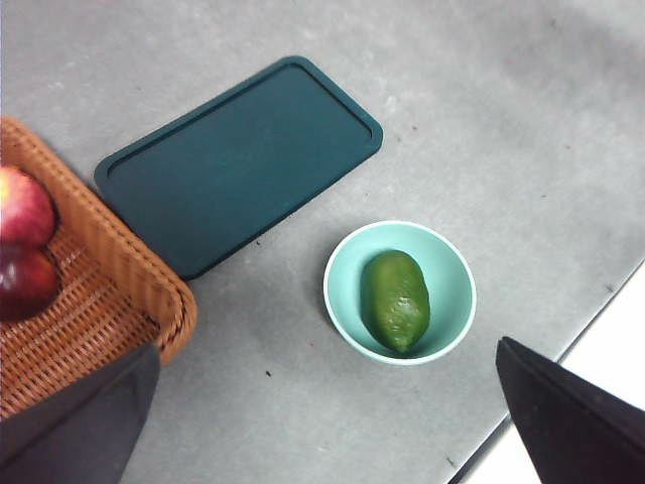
- nearest fingertip candidate the wicker basket at (122, 299) vs the teal bowl at (446, 271): The teal bowl
